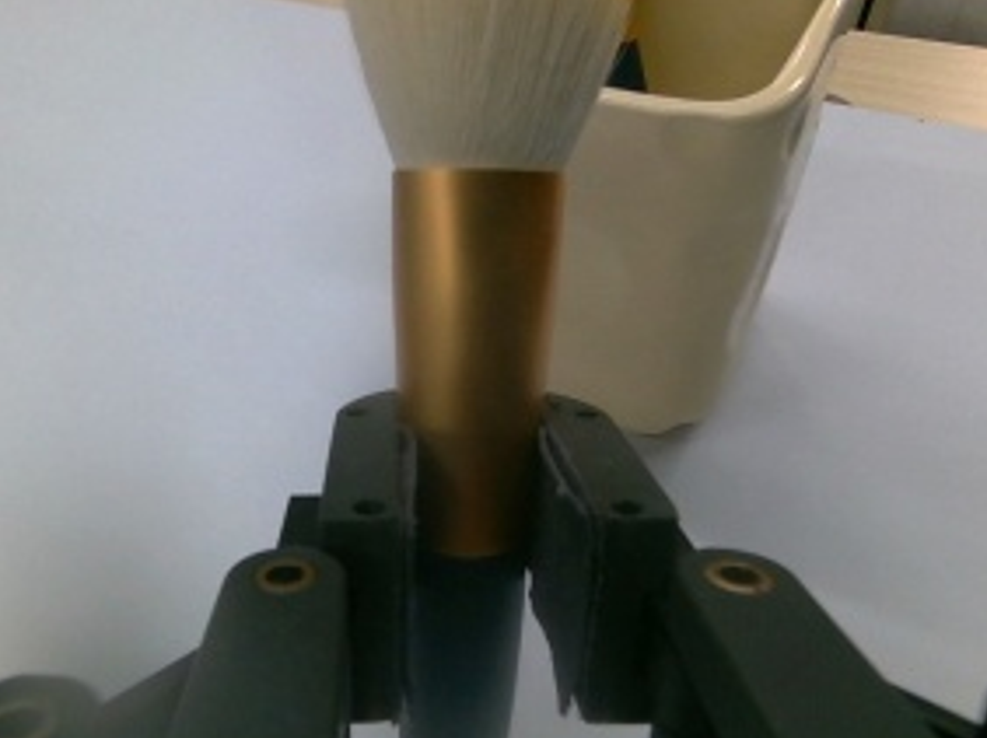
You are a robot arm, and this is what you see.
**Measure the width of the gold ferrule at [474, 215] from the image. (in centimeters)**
Maybe 1.6cm.

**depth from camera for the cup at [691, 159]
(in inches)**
I'd estimate 5.8in.

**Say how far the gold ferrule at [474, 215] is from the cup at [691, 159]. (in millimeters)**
Around 88mm, point to point.

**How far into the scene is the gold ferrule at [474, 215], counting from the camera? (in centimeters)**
Estimated at 7.9cm.

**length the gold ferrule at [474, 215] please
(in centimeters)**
I'd put the gold ferrule at [474, 215] at 4.5cm.

